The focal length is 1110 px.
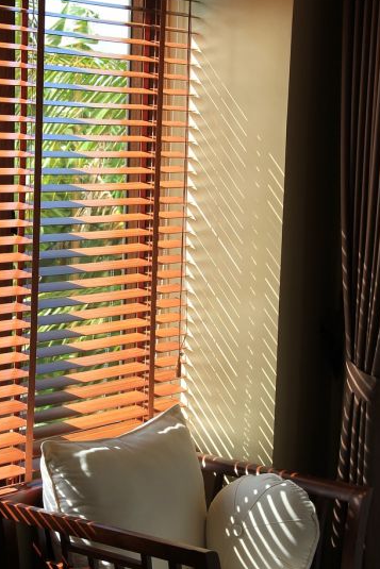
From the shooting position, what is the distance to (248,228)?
3.51 metres

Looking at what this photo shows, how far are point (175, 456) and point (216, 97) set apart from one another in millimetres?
1165

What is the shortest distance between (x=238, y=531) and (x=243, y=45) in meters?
1.49

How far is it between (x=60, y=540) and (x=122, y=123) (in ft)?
4.14

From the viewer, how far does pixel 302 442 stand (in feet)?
11.9

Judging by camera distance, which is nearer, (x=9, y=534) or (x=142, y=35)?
(x=9, y=534)

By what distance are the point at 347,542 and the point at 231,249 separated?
1003 millimetres

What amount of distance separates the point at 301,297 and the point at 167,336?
453mm

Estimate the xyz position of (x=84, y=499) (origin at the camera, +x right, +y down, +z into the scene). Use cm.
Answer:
(-28, 57, 292)

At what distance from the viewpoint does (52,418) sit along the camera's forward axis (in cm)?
328

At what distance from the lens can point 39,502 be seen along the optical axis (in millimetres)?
3105

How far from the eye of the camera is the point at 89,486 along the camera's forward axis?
293 centimetres

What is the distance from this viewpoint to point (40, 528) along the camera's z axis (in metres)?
2.87

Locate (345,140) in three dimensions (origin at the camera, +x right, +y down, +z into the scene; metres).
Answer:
(0.47, -0.44, 3.41)

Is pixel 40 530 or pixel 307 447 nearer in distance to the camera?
pixel 40 530

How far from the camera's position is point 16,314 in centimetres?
313

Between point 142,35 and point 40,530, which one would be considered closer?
point 40,530

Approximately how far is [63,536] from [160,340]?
100cm

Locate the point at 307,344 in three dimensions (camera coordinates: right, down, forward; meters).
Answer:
(0.38, 0.19, 3.60)

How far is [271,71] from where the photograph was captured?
3.43 meters

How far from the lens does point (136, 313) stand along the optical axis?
3.54m
